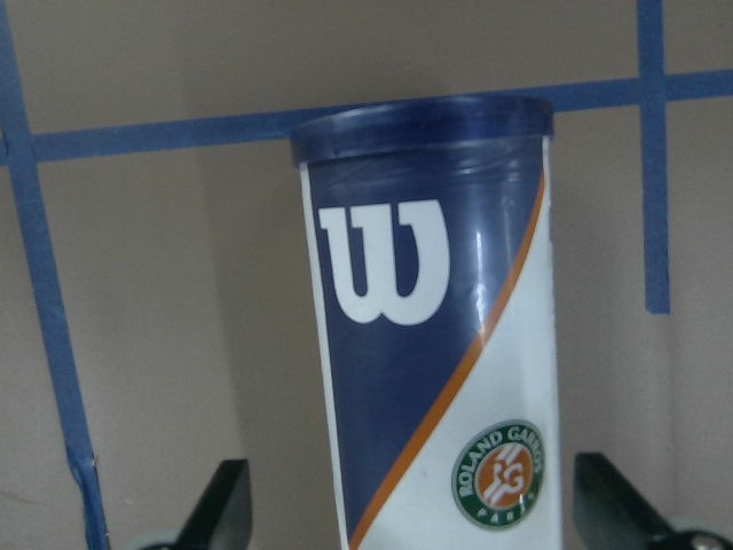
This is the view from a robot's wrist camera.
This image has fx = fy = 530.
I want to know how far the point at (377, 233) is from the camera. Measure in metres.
0.134 metres
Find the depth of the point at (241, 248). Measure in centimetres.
20.1 centimetres
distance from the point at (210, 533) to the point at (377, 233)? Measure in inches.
3.0 inches
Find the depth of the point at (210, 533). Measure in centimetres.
11.1 centimetres
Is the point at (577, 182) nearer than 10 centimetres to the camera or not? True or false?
false
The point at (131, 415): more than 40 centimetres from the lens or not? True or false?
false
